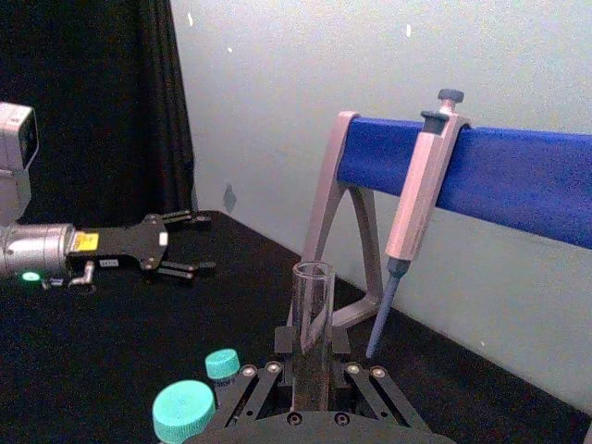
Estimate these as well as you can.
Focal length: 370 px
### Pick the farther one: the test tube or point <361, 343>. Answer in a sentence.
Given the test tube and point <361, 343>, the farther one from the lens is point <361, 343>.

### Need depth of point <205, 346> from the camera. Answer in a sentence.
Relative to the camera, point <205, 346> sits at a depth of 44.3 centimetres.

